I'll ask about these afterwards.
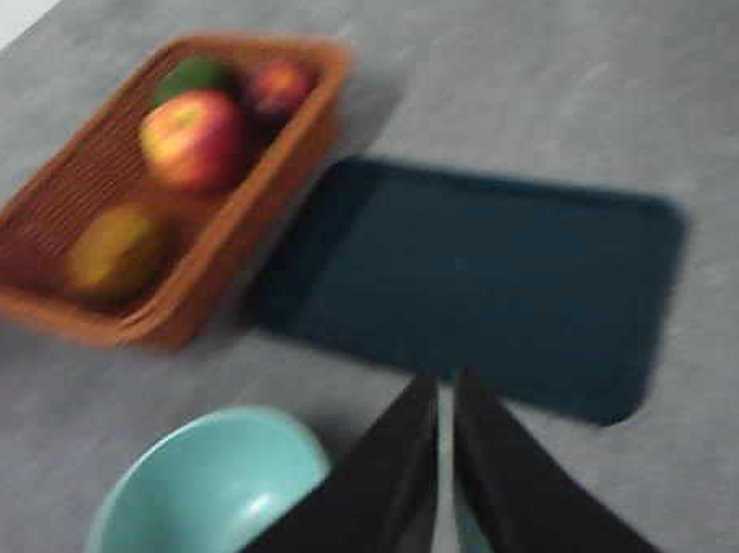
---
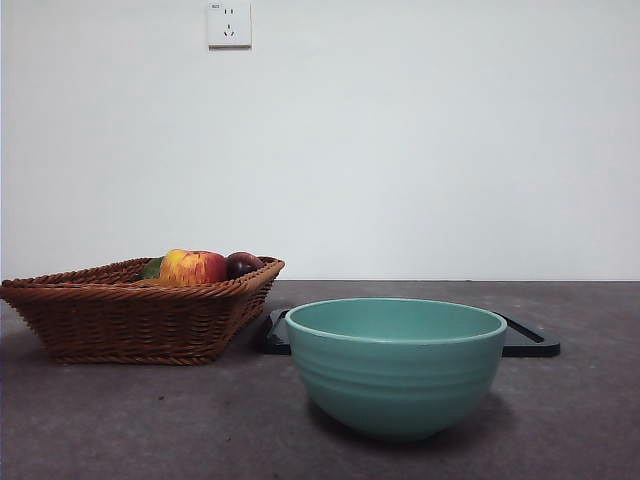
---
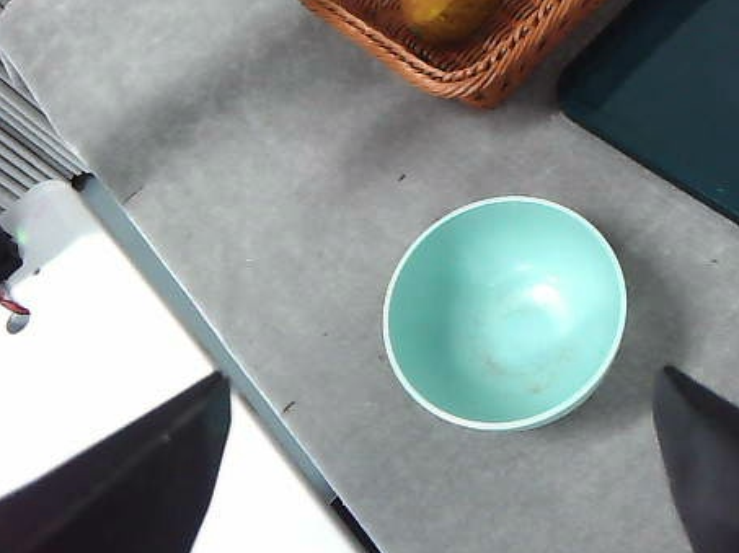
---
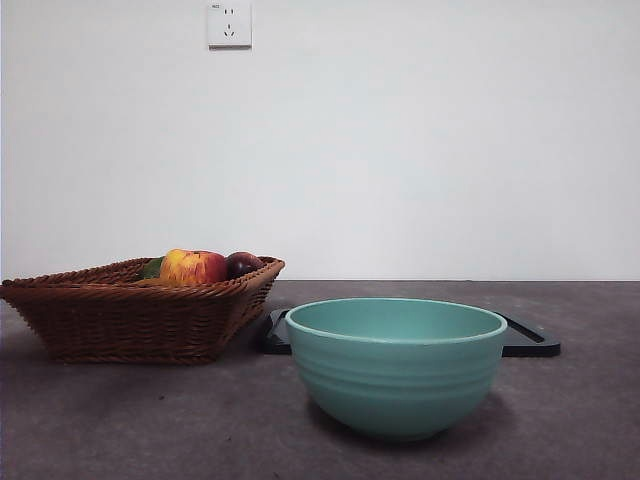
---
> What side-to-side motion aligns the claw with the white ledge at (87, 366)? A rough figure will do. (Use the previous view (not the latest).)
left by 9 inches
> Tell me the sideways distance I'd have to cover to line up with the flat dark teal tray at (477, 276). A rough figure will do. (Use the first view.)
right by 1 inch
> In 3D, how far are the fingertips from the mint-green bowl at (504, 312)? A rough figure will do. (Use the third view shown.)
around 11 inches
